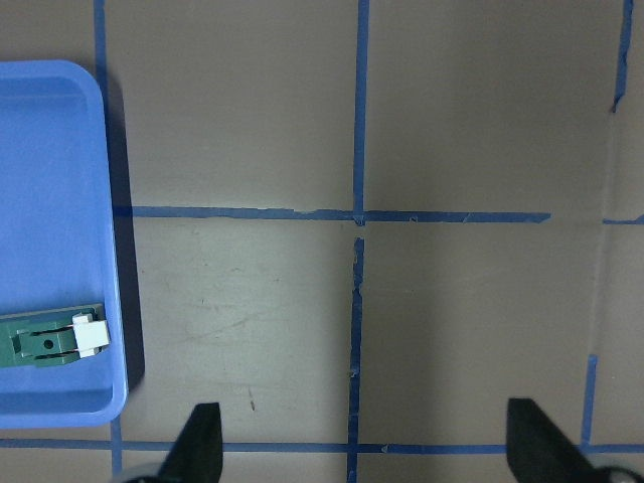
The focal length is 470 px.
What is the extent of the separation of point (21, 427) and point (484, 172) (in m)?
0.512

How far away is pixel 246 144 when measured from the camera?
44.0cm

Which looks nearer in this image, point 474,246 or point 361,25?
point 361,25

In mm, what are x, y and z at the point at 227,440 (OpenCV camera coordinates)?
(-101, 205, 478)

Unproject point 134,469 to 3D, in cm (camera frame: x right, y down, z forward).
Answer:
(-19.9, 23.7, 48.1)

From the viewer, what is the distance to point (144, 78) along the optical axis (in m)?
0.431

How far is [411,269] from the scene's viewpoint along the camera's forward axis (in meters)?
0.458

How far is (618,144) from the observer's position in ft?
1.457

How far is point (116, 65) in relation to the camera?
1.410 feet

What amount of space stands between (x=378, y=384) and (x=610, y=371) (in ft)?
0.779

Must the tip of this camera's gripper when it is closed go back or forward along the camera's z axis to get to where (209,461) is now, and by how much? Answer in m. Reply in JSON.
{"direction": "back", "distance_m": 0.029}

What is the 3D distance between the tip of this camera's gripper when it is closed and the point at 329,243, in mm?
298

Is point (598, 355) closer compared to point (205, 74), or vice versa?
point (205, 74)

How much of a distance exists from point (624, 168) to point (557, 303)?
0.145 metres

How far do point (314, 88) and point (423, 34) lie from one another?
0.111m

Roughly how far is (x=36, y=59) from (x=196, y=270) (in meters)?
0.244

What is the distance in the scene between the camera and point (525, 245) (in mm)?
456

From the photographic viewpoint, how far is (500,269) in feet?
1.505

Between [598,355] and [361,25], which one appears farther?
[598,355]

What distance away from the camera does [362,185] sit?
0.446 m

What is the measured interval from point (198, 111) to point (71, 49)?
12.8 cm

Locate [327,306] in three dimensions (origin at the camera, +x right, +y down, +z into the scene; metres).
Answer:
(0.001, 0.065, 0.462)

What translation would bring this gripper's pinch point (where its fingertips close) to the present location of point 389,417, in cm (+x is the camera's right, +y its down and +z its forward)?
(5.3, 12.3, 31.7)

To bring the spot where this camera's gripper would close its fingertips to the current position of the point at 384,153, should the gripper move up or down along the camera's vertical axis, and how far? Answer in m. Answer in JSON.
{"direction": "up", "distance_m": 0.141}

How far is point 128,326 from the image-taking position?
1.518 ft
